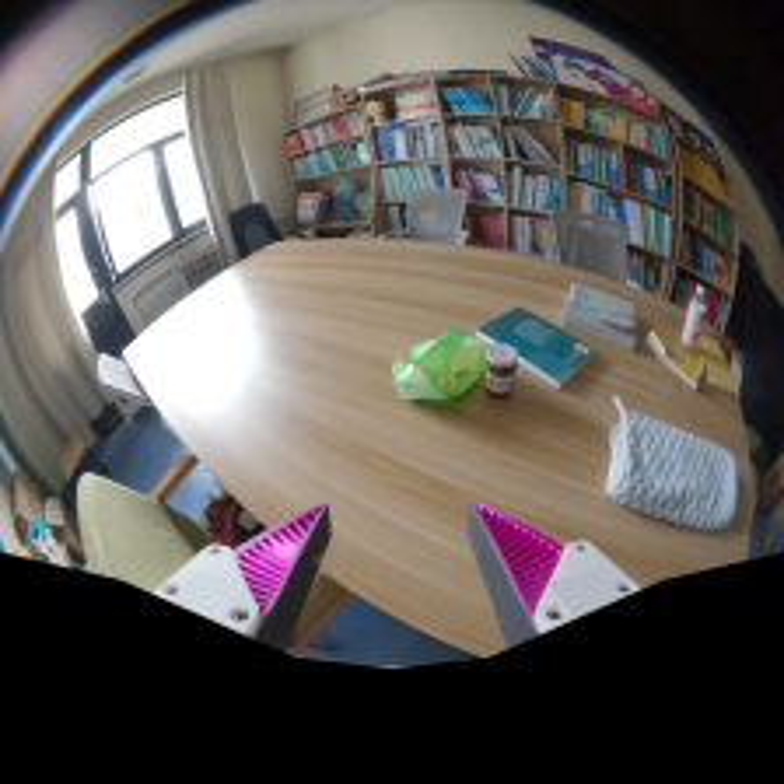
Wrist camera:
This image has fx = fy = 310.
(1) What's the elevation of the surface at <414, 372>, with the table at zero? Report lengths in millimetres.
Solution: 71 mm.
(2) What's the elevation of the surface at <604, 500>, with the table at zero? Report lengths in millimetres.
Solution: 0 mm.
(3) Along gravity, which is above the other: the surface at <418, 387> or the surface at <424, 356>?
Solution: The surface at <424, 356>.
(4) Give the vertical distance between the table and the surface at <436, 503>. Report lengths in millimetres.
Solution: 0 mm.
